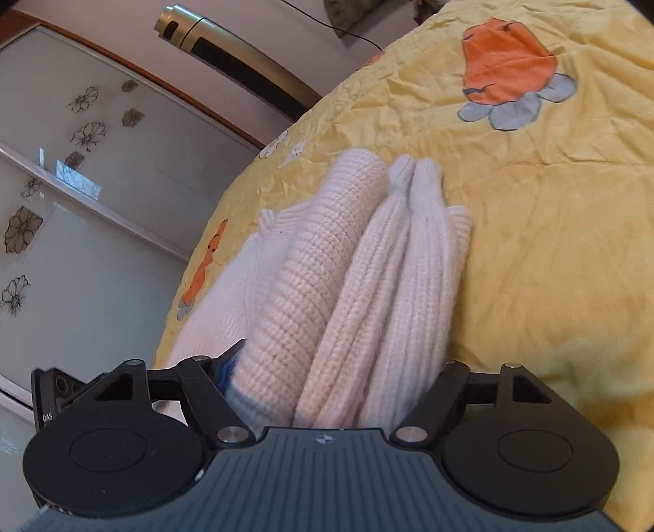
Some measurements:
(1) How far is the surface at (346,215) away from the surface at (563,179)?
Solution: approx. 11.2 centimetres
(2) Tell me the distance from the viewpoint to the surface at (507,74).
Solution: approx. 16.2 centimetres
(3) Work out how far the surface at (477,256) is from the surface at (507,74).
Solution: approx. 15.8 centimetres
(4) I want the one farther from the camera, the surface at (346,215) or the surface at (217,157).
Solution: the surface at (217,157)
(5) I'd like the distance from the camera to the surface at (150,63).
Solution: approx. 104.0 centimetres
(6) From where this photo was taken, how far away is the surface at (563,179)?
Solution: approx. 10.9 centimetres
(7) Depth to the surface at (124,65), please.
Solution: approx. 99.5 centimetres
